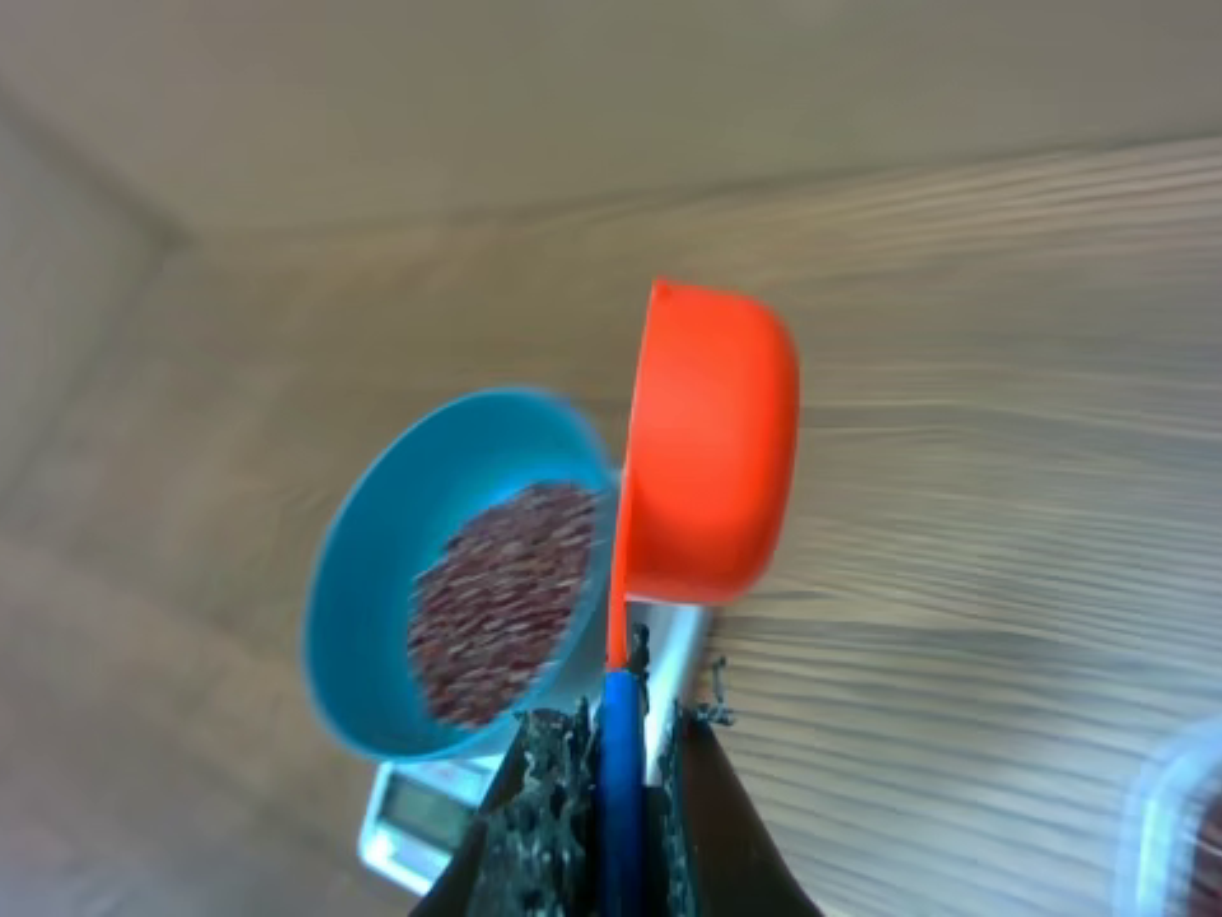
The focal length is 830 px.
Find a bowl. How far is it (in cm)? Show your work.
Location: (507, 436)
Endpoints: (444, 757), (474, 394)
Span in the image = sqrt((474 - 444)^2 + (757 - 394)^2) = 364 px
Physical span: about 16.6 cm
Distance from the camera = focal length * physical span / span in the image = 830 * 16.6 / 364 = 37.9 cm
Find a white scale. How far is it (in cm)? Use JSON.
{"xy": [428, 793], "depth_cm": 40.7}
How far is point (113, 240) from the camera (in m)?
0.94
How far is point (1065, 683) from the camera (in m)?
0.31
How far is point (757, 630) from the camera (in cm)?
38.3
